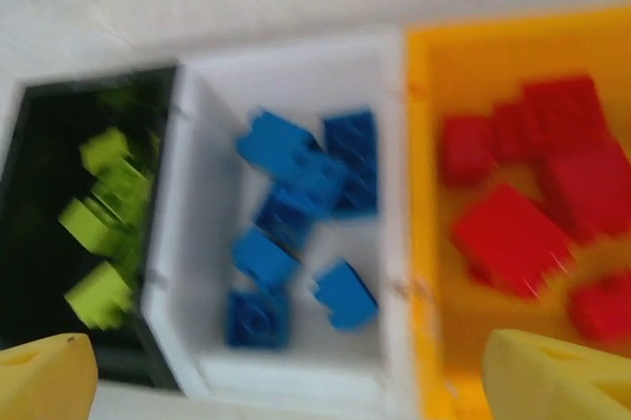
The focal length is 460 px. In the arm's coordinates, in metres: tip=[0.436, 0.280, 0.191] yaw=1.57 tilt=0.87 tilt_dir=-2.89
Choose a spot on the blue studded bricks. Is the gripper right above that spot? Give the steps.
Blue studded bricks: pixel (299, 181)
Where the gripper would land: (372, 358)
Offset right in the image ≈ -0.031 m
Offset up in the image ≈ 0.091 m
Image right, in the arm's axes = (cos(yaw), sin(yaw)) = (cos(1.57), sin(1.57)) = (0.001, 1.000)
Image up, in the arm's axes = (-sin(yaw), cos(yaw)) = (-1.000, 0.001)
Move = offset right · image right + offset up · image up = -0.031 · (0.001, 1.000) + 0.091 · (-1.000, 0.001) = (-0.091, -0.031) m
Goal = tip + move = (0.436, 0.280) + (-0.091, -0.031) = (0.345, 0.249) m
Length of the move = √((-0.091)² + (-0.031)²) = 0.096 m
Lined up (within 0.02 m)? 0.096 ≥ 0.02, so no
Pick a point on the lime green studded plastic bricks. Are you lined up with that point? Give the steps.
Lime green studded plastic bricks: pixel (103, 218)
Where the gripper would land: (372, 358)
Offset right in the image ≈ -0.170 m
Offset up in the image ≈ 0.089 m
Image right, in the arm's axes = (cos(yaw), sin(yaw)) = (cos(1.57), sin(1.57)) = (0.001, 1.000)
Image up, in the arm's axes = (-sin(yaw), cos(yaw)) = (-1.000, 0.001)
Move = offset right · image right + offset up · image up = -0.170 · (0.001, 1.000) + 0.089 · (-1.000, 0.001) = (-0.089, -0.170) m
Goal = tip + move = (0.436, 0.280) + (-0.089, -0.170) = (0.347, 0.110) m
Length of the move = √((-0.089)² + (-0.170)²) = 0.192 m
Lined up (within 0.02 m)? 0.192 ≥ 0.02, so no
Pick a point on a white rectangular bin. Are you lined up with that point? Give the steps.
White rectangular bin: pixel (286, 47)
Where the gripper would land: (372, 358)
Offset right in the image ≈ -0.027 m
Offset up in the image ≈ 0.154 m
Image right, in the arm's axes = (cos(yaw), sin(yaw)) = (cos(1.57), sin(1.57)) = (0.001, 1.000)
Image up, in the arm's axes = (-sin(yaw), cos(yaw)) = (-1.000, 0.001)
Move = offset right · image right + offset up · image up = -0.027 · (0.001, 1.000) + 0.154 · (-1.000, 0.001) = (-0.154, -0.027) m
Goal = tip + move = (0.436, 0.280) + (-0.154, -0.027) = (0.282, 0.253) m
Length of the move = √((-0.154)² + (-0.027)²) = 0.156 m
Lined up (within 0.02 m)? 0.156 ≥ 0.02, so no
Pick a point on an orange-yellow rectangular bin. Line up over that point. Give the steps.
Orange-yellow rectangular bin: pixel (427, 193)
Where the gripper would land: (372, 358)
Offset right in the image ≈ 0.034 m
Offset up in the image ≈ 0.065 m
Image right, in the arm's axes = (cos(yaw), sin(yaw)) = (cos(1.57), sin(1.57)) = (0.001, 1.000)
Image up, in the arm's axes = (-sin(yaw), cos(yaw)) = (-1.000, 0.001)
Move = offset right · image right + offset up · image up = 0.034 · (0.001, 1.000) + 0.065 · (-1.000, 0.001) = (-0.065, 0.034) m
Goal = tip + move = (0.436, 0.280) + (-0.065, 0.034) = (0.371, 0.314) m
Length of the move = √((-0.065)² + 0.034²) = 0.073 m
Lined up already (within 0.02 m)? 0.073 ≥ 0.02, so no
